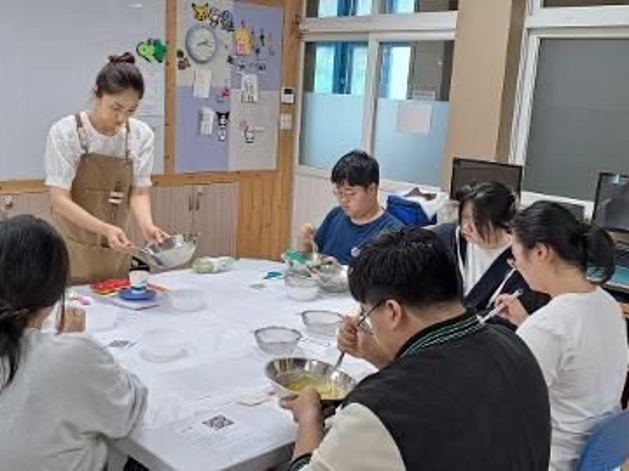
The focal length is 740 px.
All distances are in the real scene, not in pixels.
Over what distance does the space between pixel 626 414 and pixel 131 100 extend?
2033mm

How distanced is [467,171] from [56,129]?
7.29 feet

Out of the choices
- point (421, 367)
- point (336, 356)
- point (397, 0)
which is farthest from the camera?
point (397, 0)

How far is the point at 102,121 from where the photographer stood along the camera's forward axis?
2.94 m

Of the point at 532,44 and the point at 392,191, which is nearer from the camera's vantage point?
the point at 532,44

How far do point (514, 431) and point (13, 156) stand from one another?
367cm

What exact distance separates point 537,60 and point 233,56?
201 cm

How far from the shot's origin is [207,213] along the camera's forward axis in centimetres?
519

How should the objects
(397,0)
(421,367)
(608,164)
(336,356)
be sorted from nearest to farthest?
(421,367) < (336,356) < (608,164) < (397,0)

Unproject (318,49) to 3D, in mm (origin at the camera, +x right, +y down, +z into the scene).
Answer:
(31, -1398, 5555)

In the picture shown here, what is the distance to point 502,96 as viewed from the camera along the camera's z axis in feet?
14.0

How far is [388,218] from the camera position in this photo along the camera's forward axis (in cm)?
308

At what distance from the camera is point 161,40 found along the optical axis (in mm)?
4671

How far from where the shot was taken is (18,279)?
1.39 metres

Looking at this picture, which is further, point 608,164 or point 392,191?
point 392,191

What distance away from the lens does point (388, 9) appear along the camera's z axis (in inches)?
199

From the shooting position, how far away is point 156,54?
4662mm

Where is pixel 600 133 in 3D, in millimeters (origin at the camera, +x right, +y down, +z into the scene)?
(1567, -561, 4117)

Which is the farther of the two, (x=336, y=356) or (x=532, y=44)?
(x=532, y=44)

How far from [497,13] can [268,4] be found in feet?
5.69

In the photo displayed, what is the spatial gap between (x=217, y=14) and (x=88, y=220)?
8.39 ft

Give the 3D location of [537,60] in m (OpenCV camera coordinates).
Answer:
(1.29, -1.02, 4.32)

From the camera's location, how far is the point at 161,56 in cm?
469
